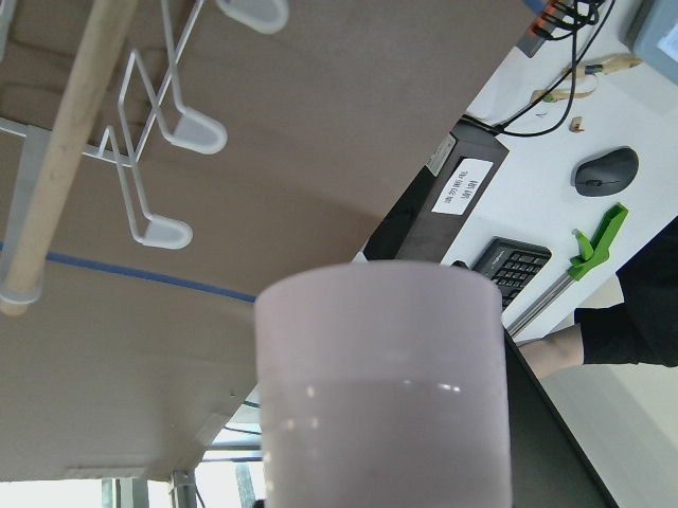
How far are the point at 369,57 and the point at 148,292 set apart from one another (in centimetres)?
31.4

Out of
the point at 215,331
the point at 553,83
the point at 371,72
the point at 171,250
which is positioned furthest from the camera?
the point at 553,83

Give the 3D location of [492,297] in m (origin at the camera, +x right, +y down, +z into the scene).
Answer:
(0.044, 0.013, 0.141)

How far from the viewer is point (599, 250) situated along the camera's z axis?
892 millimetres

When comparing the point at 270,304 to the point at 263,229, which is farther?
the point at 263,229

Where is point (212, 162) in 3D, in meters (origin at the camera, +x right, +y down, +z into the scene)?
(-0.111, -0.078, 0.427)

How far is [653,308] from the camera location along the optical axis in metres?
1.033

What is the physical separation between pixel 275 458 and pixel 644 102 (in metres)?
0.775

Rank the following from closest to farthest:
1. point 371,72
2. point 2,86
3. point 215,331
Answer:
1. point 2,86
2. point 371,72
3. point 215,331

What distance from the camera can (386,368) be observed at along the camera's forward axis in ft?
0.392

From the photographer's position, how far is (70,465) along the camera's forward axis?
0.657 m

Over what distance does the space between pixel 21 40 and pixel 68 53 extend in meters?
0.027

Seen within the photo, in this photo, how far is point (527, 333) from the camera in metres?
1.057

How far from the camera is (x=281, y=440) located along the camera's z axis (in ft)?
0.435

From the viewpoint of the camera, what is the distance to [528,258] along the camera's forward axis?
2.747ft

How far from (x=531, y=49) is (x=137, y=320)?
52.4 cm

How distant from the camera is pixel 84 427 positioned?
2.012 feet

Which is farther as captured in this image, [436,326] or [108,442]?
[108,442]

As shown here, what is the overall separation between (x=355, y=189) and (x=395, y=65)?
12.9 centimetres

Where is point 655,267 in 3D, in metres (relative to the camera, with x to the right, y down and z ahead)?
(0.657, 0.031, 1.020)

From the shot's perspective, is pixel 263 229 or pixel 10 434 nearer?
pixel 263 229

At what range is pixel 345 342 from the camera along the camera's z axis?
0.124m

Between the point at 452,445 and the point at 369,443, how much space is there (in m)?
0.021
